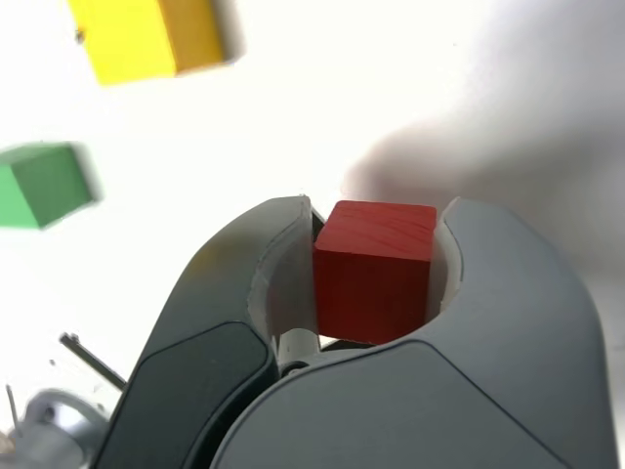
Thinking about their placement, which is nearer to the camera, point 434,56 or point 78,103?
point 434,56

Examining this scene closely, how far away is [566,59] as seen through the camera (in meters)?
0.145

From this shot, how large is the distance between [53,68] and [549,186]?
26.2cm

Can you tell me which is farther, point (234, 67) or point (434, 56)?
point (234, 67)

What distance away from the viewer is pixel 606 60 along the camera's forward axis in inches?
5.60

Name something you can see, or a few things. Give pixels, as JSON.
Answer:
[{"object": "red cube", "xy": [376, 270]}]

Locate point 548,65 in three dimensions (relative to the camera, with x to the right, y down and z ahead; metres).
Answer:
(0.094, -0.066, 0.148)

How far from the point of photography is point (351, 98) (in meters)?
0.174

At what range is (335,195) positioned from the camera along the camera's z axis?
0.200 metres

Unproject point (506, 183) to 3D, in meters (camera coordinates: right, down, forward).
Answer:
(0.090, -0.024, 0.174)

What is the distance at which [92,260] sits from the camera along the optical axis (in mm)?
279

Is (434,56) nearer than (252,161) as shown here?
Yes

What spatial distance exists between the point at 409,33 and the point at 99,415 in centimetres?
44.4

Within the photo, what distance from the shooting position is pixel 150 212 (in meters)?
0.241

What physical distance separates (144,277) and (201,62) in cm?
16.7

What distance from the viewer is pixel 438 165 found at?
17.8 centimetres

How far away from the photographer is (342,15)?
0.159 meters

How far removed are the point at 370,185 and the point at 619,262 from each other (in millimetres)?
122
